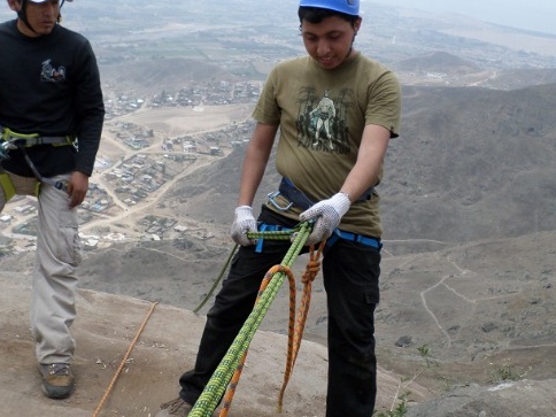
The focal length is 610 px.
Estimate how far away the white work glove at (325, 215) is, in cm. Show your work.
Edge pixels: (300, 220), (349, 197)
Actual size ≈ 17.4 cm
Size in pixels = √((349 − 300)² + (220 − 197)²) = 54 px
Distance from the camera = focal length × actual size / size in pixels = 610 × 17.4 / 54 = 196.6 cm
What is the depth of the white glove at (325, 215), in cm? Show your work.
Edge pixels: (300, 220), (349, 197)
Actual size ≈ 17.5 cm
Size in pixels = √((349 − 300)² + (220 − 197)²) = 54 px
Distance from the camera = focal length × actual size / size in pixels = 610 × 17.5 / 54 = 197.7 cm
